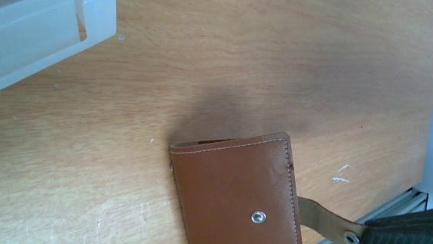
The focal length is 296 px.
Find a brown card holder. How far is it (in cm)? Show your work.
Location: (241, 209)
Edges: (182, 218), (297, 205)
Span in the image = √((297 - 182)² + (218 - 205)²) = 116 px
Actual span ≈ 7.7 cm
Distance from the camera = focal length × actual span / span in the image = 296 × 7.7 / 116 = 19.6 cm
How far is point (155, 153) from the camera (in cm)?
18.7
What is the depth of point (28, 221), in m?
0.145
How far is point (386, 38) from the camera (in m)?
0.386
